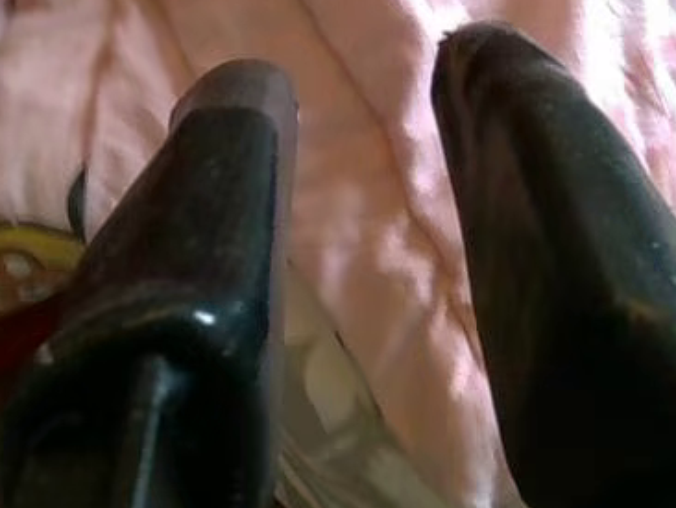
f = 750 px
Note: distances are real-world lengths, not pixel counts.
the point at (98,333) / the point at (385,169) distance - 8.2 inches
the point at (98,333) distance from viewpoint - 2.8 inches
camera-to-point at (385,169) distance - 10.8 inches
the point at (610,4) to the point at (584,50) straight line - 1.0 inches
the point at (383,290) depth value - 10.9 inches
camera-to-point at (433,272) distance - 10.7 inches
